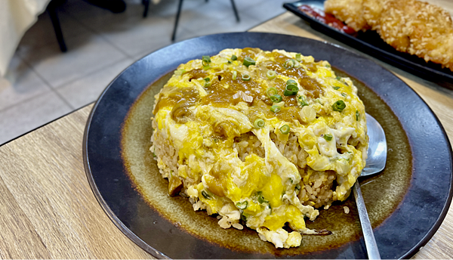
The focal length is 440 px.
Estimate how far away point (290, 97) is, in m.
0.323
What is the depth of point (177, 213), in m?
0.302
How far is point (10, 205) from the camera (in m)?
0.315
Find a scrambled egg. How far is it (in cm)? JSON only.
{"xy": [263, 118], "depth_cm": 30.9}
